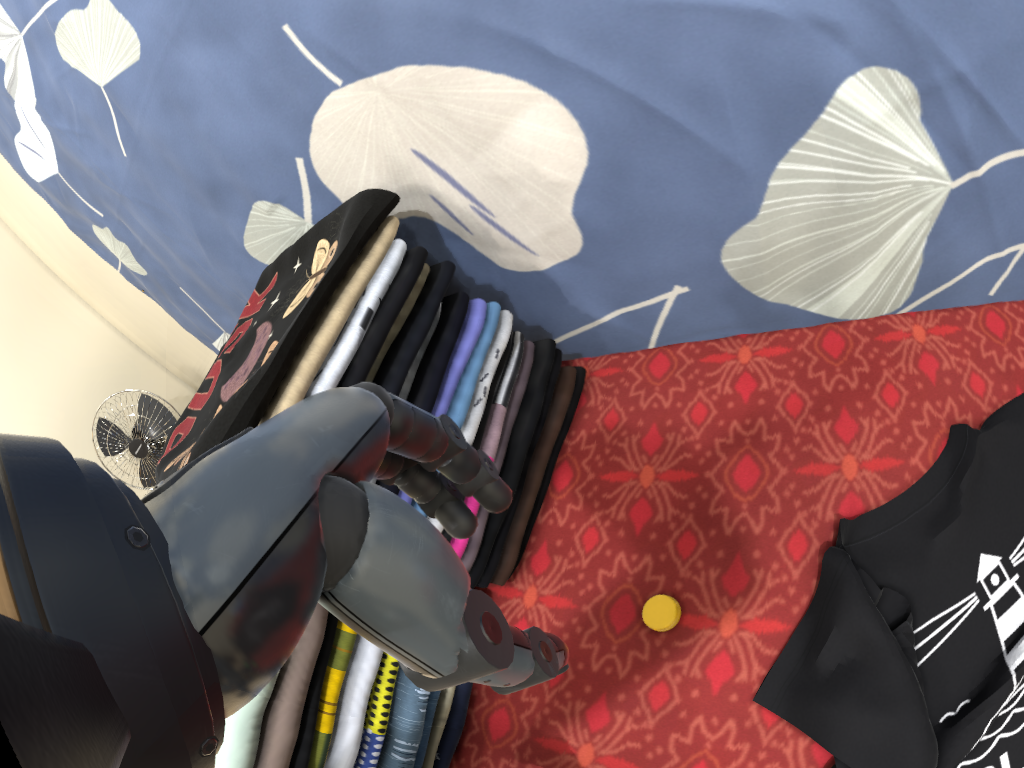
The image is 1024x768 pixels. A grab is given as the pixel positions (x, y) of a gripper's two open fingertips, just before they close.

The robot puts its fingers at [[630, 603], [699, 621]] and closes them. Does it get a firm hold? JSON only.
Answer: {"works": true}

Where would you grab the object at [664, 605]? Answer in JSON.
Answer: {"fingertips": [[648, 640], [677, 586]]}

